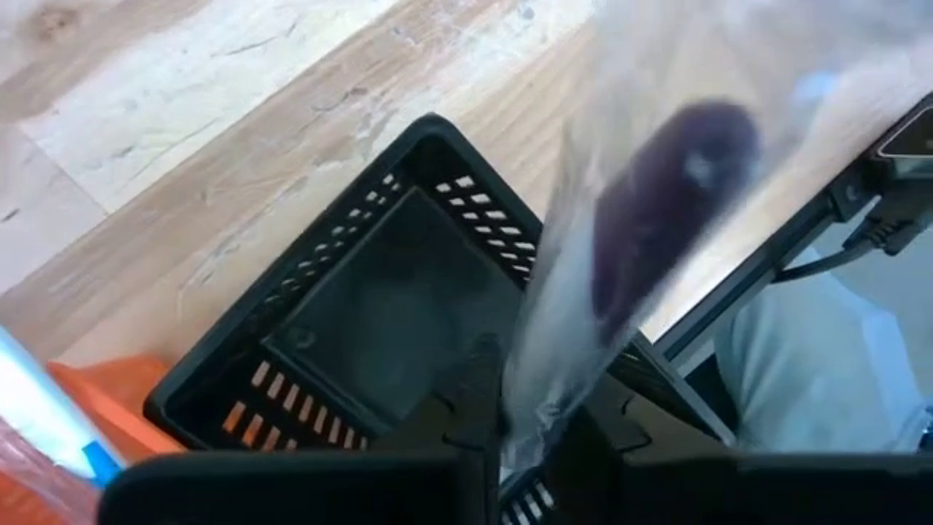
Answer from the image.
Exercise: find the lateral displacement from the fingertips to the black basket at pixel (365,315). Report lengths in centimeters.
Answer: left 5.2
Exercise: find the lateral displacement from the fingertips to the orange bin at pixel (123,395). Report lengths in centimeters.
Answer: left 10.3
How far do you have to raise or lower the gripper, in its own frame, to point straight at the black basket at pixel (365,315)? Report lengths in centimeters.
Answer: down 2.7
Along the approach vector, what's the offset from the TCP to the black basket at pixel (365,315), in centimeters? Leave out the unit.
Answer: 7.4
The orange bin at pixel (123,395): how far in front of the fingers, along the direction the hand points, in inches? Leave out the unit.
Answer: 0.3
